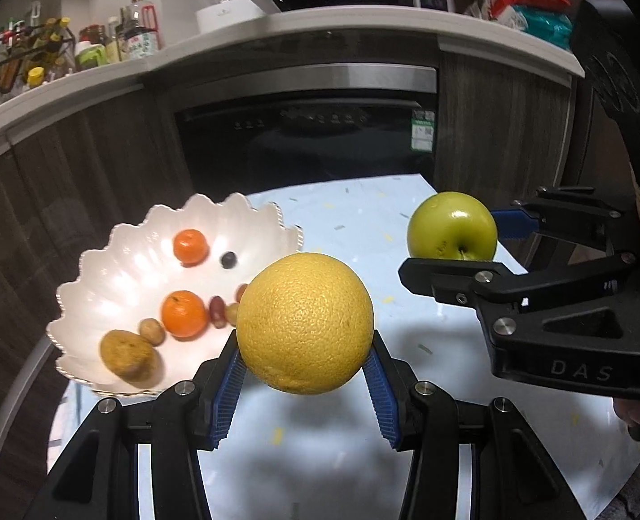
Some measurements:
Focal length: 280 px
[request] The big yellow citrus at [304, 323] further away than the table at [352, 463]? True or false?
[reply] False.
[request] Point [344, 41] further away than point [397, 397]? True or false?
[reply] True.
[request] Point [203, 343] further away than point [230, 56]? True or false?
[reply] False.
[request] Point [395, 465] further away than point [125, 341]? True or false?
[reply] False.
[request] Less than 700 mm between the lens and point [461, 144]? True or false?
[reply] True.
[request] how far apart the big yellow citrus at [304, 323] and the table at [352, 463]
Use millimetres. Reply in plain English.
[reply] The actual distance between the big yellow citrus at [304, 323] and the table at [352, 463] is close to 143 mm.
